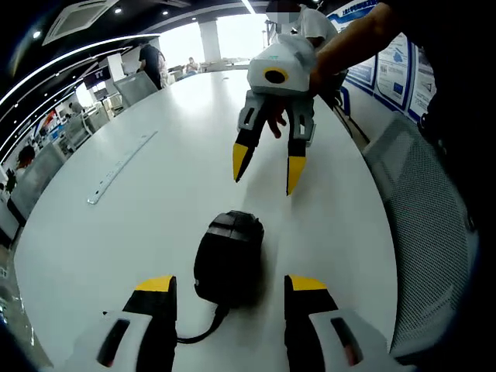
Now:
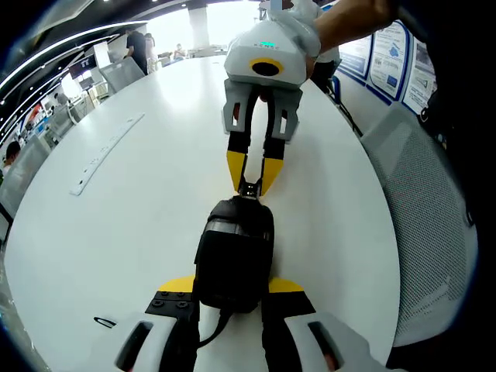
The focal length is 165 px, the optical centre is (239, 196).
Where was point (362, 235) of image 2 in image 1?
[359, 243]
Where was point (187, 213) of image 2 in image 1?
[196, 221]
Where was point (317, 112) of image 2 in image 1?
[321, 126]
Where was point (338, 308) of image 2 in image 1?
hidden
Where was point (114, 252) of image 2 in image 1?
[128, 252]
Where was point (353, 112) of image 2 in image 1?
[362, 123]
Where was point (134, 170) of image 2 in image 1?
[149, 182]
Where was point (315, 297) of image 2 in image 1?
hidden
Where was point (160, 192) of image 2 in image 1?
[172, 202]
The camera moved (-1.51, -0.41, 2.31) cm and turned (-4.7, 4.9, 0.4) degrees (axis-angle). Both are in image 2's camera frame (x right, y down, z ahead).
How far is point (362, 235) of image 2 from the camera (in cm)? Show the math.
In image 1: (359, 243)
Lens distortion: too large to triangulate
Depth by eye ≈ 17.1 cm
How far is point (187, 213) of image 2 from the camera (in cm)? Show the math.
In image 1: (196, 221)
Lens distortion: small
Corrected for the turn = (196, 221) rotated by (4.7, -4.9, -0.4) degrees = (181, 208)
Shift in x = 181 - 187 = -6 px, too small to triangulate
Depth by eye ≈ 19.6 cm
